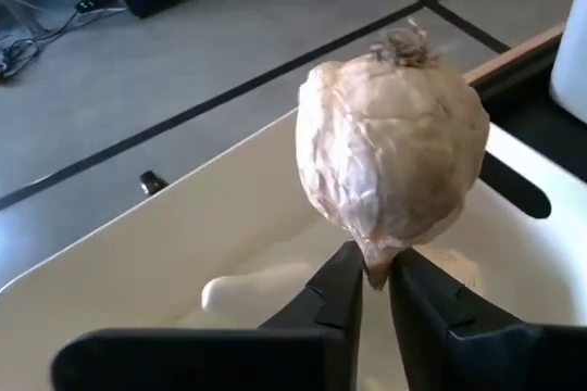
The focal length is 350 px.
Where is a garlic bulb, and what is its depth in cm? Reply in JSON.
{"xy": [392, 129], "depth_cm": 7.4}
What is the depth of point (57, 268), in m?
0.126
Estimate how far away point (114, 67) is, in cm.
185.4
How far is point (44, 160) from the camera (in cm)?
153.6
